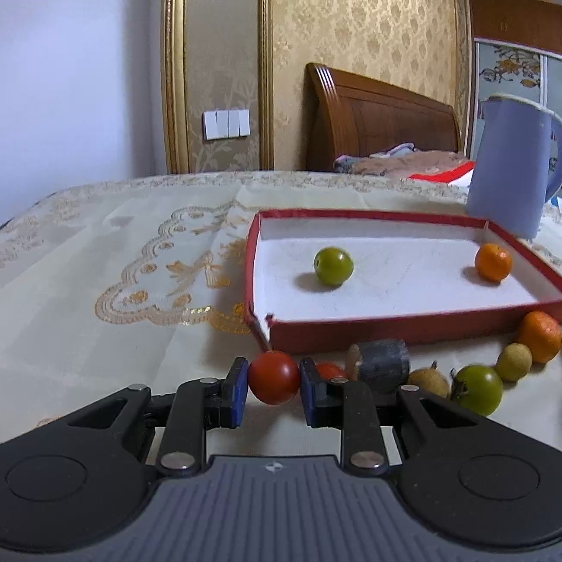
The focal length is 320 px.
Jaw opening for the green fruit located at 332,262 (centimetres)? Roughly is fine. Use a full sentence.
A grasp on the green fruit located at 332,262 requires a jaw opening of about 3 cm.

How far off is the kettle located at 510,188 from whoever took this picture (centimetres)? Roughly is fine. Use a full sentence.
Along the camera's viewing axis, the kettle located at 510,188 is 40 cm out.

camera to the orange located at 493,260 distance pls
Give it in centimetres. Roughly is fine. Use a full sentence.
Along the camera's viewing axis, the orange located at 493,260 is 28 cm out.

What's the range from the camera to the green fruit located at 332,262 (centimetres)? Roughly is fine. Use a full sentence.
The green fruit located at 332,262 is at a depth of 27 cm.

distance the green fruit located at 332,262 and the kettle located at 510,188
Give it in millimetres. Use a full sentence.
The 3D distance between the green fruit located at 332,262 and the kettle located at 510,188 comes to 381 mm.

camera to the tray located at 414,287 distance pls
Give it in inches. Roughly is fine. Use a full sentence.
From where the picture was taken, the tray located at 414,287 is about 11 in away.

